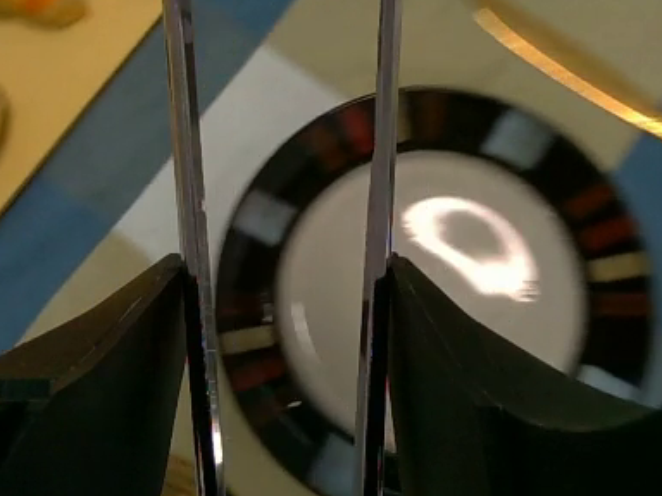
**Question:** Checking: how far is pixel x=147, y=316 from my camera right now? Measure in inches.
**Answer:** 4.4 in

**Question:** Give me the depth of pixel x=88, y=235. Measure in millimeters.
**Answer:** 394 mm

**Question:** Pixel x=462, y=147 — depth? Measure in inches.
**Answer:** 14.0 in

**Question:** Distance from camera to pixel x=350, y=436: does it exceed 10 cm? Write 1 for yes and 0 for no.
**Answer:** 1

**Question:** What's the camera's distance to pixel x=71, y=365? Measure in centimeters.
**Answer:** 8.6 cm

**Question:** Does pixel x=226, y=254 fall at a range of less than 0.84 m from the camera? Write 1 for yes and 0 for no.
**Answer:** 1

